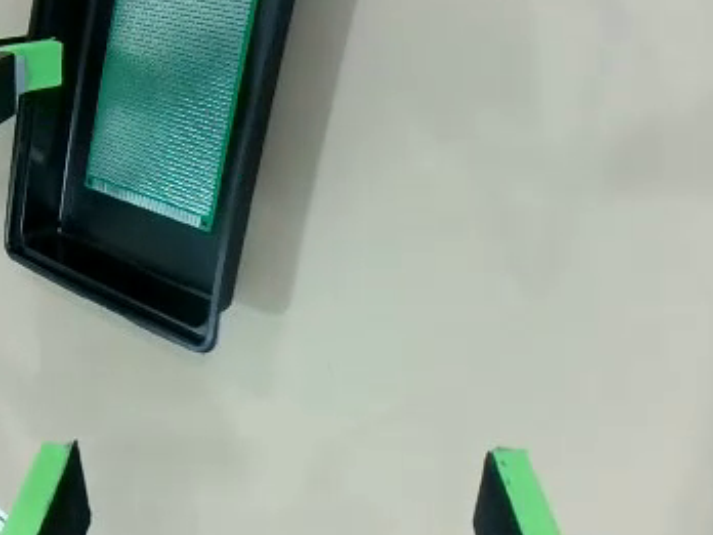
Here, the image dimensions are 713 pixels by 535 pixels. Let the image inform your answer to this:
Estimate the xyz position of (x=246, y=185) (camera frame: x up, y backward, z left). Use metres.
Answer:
(0.032, -0.285, 0.043)

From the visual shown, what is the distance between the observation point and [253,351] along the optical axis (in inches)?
13.07

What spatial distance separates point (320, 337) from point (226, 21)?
0.473 feet

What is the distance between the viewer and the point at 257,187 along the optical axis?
1.036 ft

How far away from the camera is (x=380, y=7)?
0.919 feet

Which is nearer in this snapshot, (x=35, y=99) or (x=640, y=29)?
(x=640, y=29)

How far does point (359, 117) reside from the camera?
293mm

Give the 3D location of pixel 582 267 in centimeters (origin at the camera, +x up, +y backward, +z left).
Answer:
(0.0, -27.0, -8.6)

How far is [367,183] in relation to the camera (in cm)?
29.6

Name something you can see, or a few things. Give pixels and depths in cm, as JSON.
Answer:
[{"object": "tray", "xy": [130, 290], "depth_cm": 32.8}]

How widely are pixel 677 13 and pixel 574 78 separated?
0.153 feet

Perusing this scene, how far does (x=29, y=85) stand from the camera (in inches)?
10.48

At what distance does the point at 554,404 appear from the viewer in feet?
0.931

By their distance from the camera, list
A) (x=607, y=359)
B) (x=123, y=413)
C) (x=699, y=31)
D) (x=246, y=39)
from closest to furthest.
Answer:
(x=699, y=31) → (x=607, y=359) → (x=246, y=39) → (x=123, y=413)

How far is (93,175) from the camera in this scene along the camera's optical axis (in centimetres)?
34.7

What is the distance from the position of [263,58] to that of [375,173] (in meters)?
0.065

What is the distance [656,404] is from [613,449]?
0.026m

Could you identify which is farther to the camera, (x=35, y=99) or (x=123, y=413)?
(x=123, y=413)
